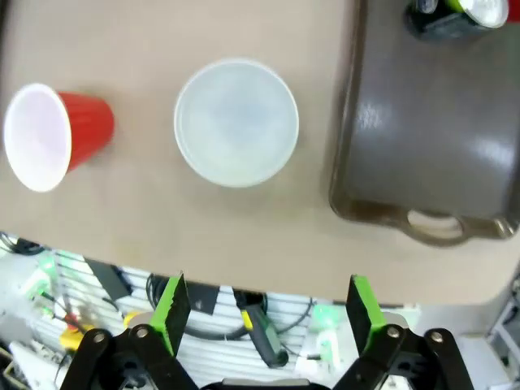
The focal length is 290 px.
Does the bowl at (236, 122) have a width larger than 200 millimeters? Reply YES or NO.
NO
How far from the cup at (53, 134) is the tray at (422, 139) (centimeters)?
That's roughly 37.2 centimeters.
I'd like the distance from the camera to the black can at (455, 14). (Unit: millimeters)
Close to 162 millimeters.
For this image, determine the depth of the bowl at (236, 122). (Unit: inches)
It's 11.7 inches away.
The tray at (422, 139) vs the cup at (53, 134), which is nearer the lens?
It looks like the cup is nearer.
